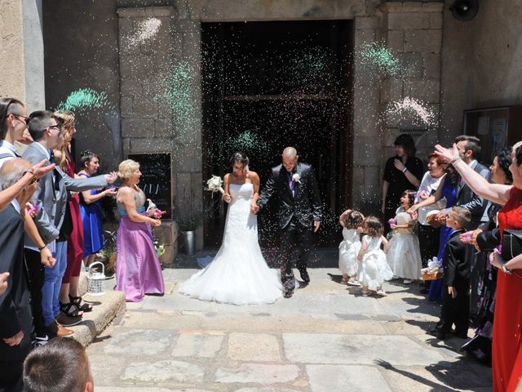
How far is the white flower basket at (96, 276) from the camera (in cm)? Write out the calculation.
Endpoints: (96, 261), (96, 296)
True span: about 37.0 cm
Span in pixels = 296 - 261 = 35 px
Focal length: about 550 px
Distance = focal length * true span / span in pixels = 550 * 37.0 / 35 = 581.4 cm
